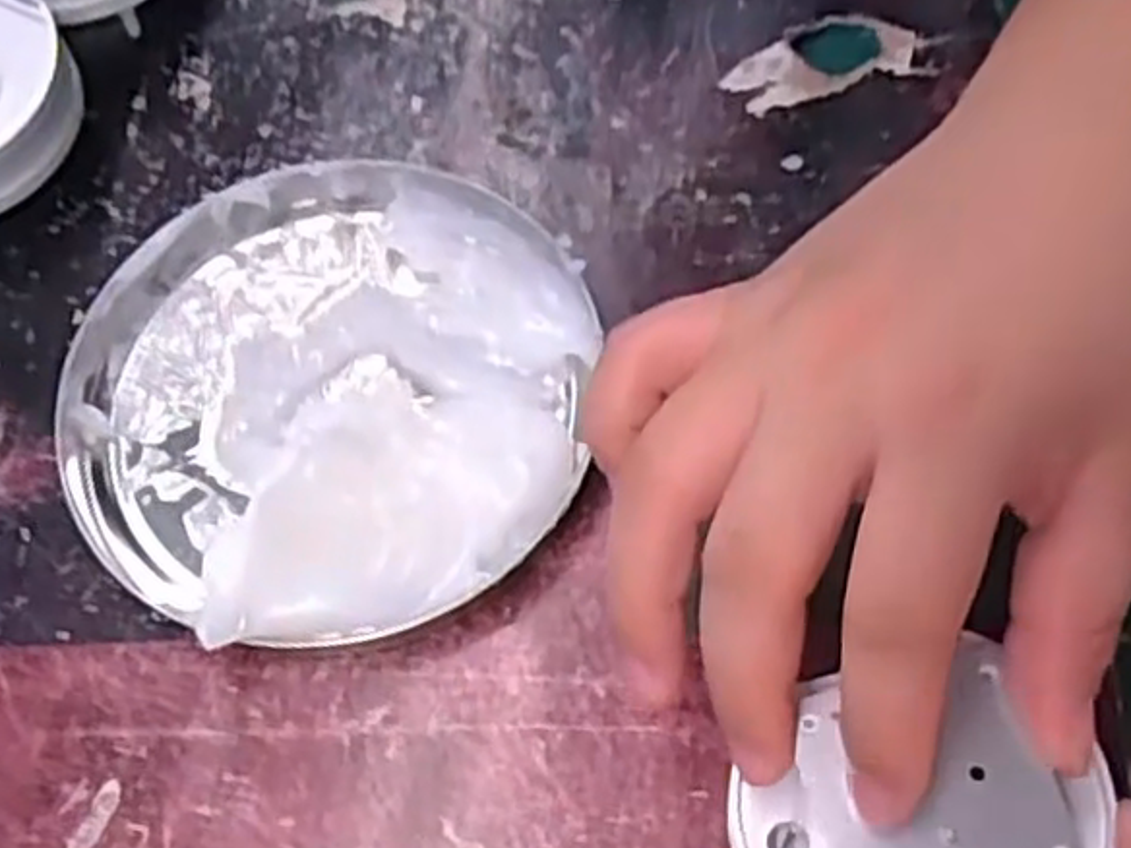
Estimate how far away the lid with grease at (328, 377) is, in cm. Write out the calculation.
Endpoints: (55, 398), (580, 398)
Physical size: about 12.4 cm
Size in pixels = 580 - 55 = 525 px
Focal length: about 1210 px
Distance = focal length * physical size / size in pixels = 1210 * 12.4 / 525 = 28.6 cm
